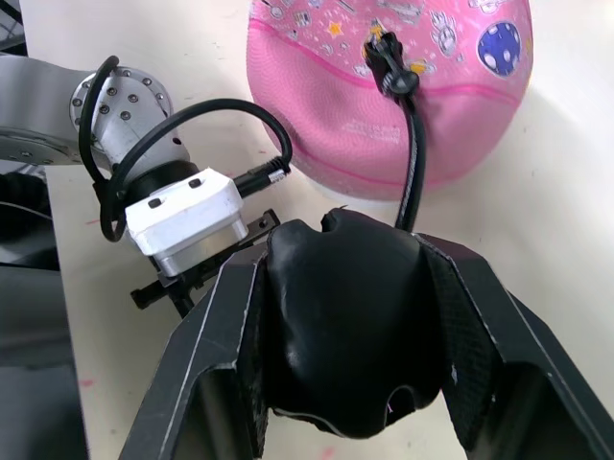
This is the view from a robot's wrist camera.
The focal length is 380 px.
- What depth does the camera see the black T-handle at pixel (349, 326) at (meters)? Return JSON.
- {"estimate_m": 0.070}
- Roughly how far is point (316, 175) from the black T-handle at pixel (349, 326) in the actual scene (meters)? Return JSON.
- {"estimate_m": 0.183}
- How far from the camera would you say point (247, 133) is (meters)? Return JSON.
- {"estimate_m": 0.335}
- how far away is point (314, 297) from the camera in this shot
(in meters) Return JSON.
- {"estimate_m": 0.072}
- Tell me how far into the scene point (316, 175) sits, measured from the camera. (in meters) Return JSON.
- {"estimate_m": 0.245}
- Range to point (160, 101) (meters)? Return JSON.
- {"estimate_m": 0.241}
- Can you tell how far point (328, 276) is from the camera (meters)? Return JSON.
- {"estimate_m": 0.074}
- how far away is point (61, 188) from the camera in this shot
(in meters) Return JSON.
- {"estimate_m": 0.310}
